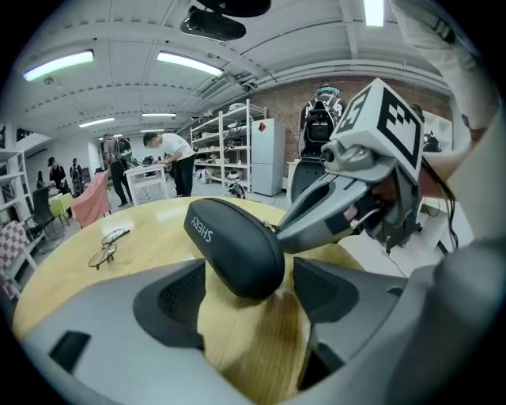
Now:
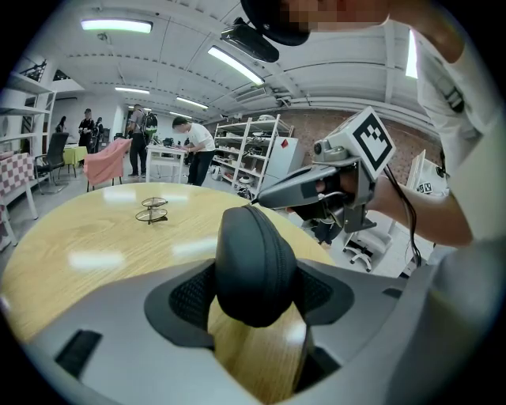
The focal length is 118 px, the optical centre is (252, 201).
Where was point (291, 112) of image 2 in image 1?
[260, 94]
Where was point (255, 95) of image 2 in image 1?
[219, 87]
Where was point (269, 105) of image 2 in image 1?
[236, 93]
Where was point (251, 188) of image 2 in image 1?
[241, 182]
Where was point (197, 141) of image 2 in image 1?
[172, 150]
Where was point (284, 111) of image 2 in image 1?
[252, 95]
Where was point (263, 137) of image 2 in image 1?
[239, 126]
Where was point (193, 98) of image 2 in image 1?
[159, 110]
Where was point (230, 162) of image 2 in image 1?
[214, 162]
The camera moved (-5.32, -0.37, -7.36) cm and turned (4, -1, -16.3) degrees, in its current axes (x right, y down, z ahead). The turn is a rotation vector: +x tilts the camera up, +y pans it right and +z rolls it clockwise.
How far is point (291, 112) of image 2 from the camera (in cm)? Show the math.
Match in image 1: (260, 94)
Lens distortion: too large to triangulate
Depth ≈ 258.9 cm
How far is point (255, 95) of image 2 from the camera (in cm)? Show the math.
Match in image 1: (219, 87)
Lens distortion: too large to triangulate
Depth ≈ 248.5 cm
